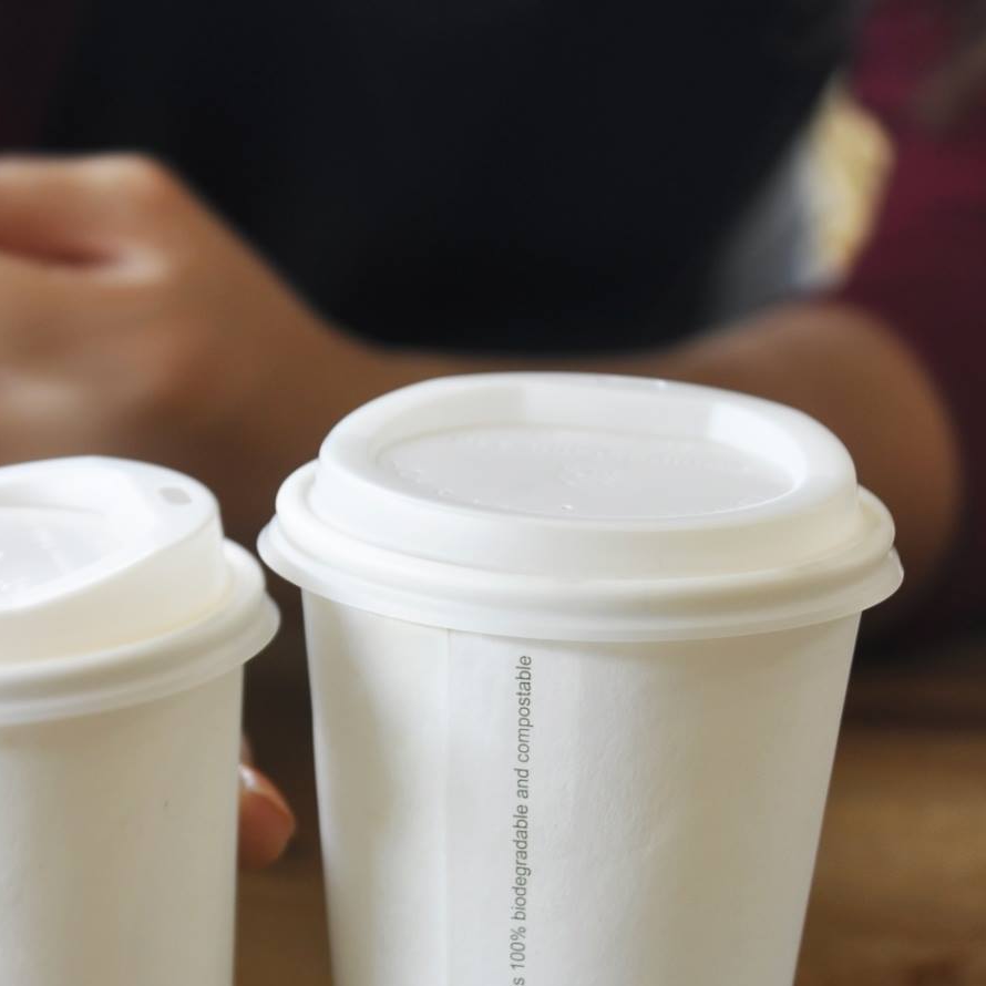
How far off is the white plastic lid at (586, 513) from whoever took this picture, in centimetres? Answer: 39.4 cm.
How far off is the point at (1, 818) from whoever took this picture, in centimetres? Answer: 38.8 cm.
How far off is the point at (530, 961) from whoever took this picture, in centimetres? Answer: 40.5 cm.
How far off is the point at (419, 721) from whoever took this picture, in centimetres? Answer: 39.8 cm.
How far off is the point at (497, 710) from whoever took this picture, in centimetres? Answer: 39.2 cm.
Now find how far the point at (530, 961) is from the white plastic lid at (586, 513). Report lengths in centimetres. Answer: 6.5 cm.
